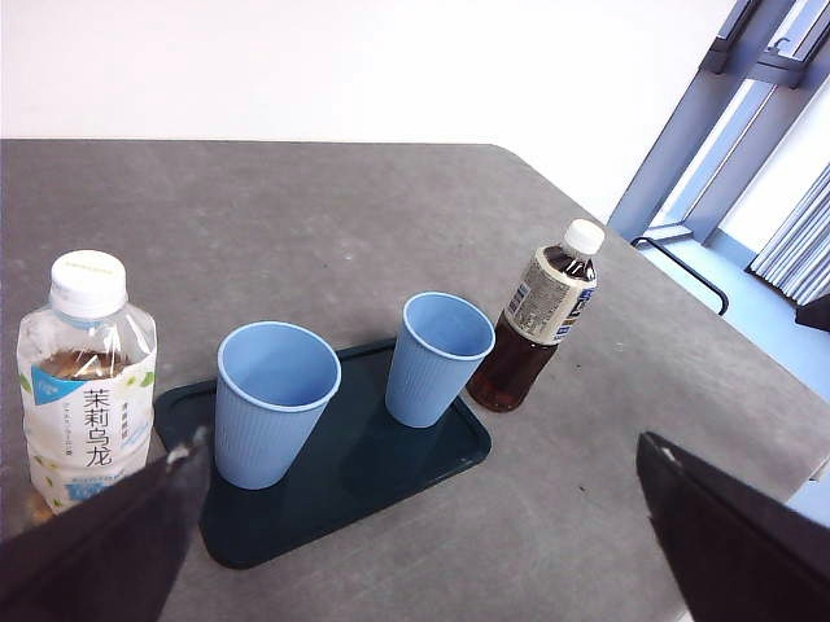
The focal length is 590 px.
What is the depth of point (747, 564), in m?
0.086
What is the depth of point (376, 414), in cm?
54.5
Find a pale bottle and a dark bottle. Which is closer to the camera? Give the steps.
Pale bottle: at (84, 376), depth ≈ 27.7 cm
Dark bottle: at (538, 325), depth ≈ 54.8 cm
Depths: 27.7 < 54.8
Closer to the camera: pale bottle
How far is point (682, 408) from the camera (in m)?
0.725
